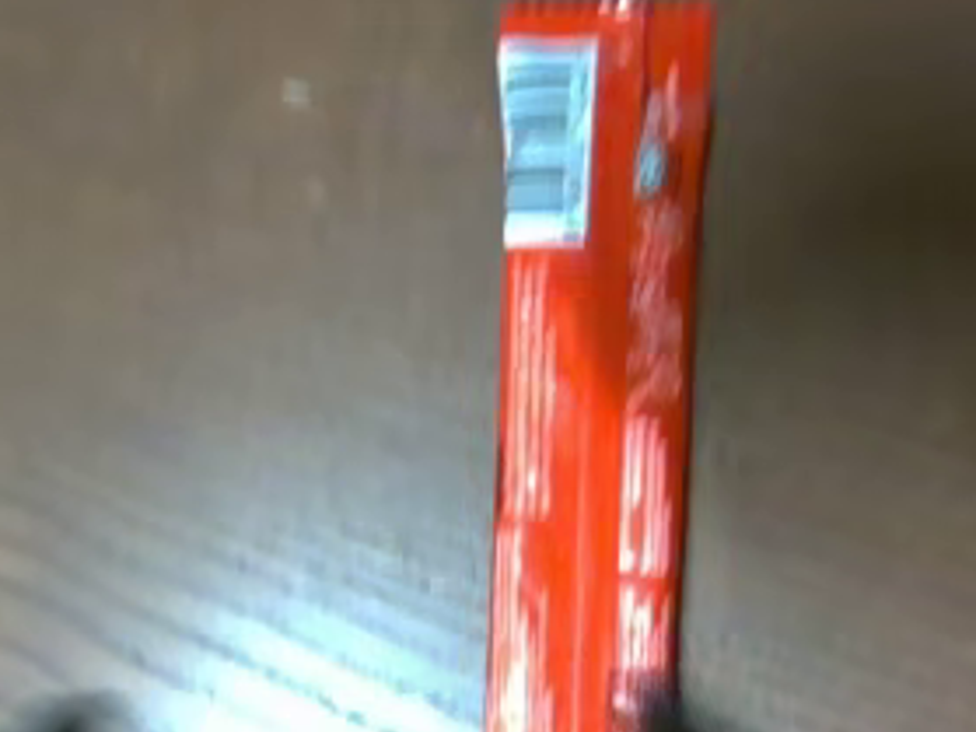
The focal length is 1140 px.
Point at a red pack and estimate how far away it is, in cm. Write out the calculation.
Location: (606, 57)
Opposite edges: (499, 480), (684, 487)
Size in pixels = √((684 − 499)² + (487 − 480)²) = 185 px
True size ≈ 2.9 cm
Depth = focal length × true size / size in pixels = 1140 × 2.9 / 185 = 17.9 cm
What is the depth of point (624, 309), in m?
0.182
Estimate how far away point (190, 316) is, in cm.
20.5
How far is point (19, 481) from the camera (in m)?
0.216
